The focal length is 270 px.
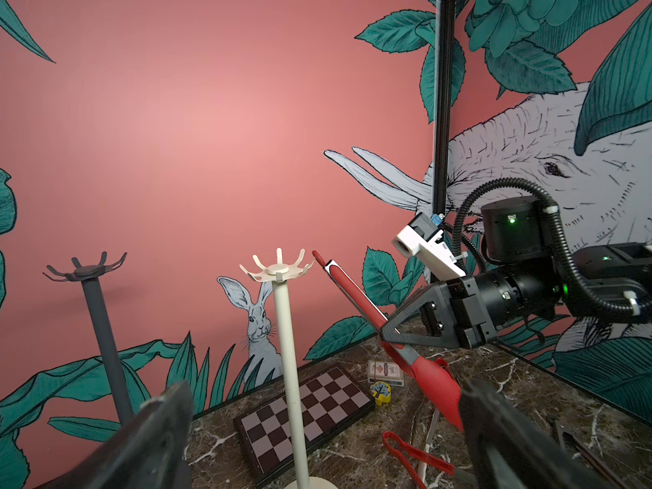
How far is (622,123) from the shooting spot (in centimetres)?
56.1

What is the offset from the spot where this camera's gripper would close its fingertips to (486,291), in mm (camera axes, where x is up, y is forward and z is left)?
(0, 211, -179)

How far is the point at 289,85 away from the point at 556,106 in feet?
2.075

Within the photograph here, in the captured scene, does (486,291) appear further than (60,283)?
No

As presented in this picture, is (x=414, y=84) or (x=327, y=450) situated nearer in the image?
(x=327, y=450)

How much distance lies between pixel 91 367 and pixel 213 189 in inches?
16.28

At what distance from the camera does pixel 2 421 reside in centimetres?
49.0

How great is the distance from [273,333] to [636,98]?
0.925 meters

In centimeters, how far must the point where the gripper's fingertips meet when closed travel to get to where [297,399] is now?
31.7

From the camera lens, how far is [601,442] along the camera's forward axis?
0.545 metres

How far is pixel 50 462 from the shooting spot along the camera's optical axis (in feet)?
1.765

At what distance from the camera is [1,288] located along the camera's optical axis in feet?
1.505

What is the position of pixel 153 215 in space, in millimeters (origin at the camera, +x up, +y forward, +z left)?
(56, 558, 356)

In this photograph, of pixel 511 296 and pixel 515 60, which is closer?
pixel 511 296

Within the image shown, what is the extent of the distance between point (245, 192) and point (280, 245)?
15.6cm

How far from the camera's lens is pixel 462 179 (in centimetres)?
89.4

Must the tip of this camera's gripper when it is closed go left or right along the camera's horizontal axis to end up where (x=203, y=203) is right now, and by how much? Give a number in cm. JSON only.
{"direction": "left", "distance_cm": 27.3}

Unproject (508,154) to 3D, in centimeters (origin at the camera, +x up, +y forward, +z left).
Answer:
(23.3, 75.6, -50.2)

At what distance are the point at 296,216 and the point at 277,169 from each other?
0.125 metres

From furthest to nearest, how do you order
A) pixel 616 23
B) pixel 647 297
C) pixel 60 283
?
pixel 616 23 > pixel 60 283 > pixel 647 297

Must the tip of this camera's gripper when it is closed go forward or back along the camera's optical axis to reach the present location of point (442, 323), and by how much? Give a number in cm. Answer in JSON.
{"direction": "forward", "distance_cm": 20.6}

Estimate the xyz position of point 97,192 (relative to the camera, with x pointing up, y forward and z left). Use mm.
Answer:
(91, 504, 429)

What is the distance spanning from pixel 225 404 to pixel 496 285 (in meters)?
0.670

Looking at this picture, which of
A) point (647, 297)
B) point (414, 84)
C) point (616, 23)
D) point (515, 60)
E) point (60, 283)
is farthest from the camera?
point (414, 84)

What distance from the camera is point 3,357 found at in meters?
0.475

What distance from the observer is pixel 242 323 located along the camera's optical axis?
0.700 metres

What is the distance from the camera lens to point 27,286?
0.476 metres
